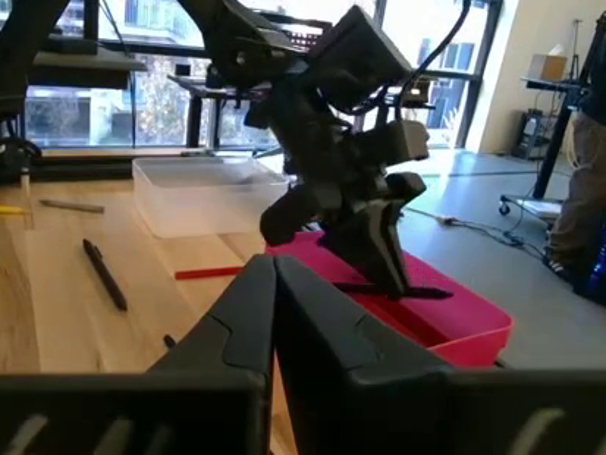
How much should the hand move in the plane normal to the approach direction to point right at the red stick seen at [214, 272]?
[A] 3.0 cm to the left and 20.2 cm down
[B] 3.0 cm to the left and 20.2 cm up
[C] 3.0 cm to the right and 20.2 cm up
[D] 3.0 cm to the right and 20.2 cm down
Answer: [A]
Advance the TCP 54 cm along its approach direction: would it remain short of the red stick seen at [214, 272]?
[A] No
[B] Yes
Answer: [A]
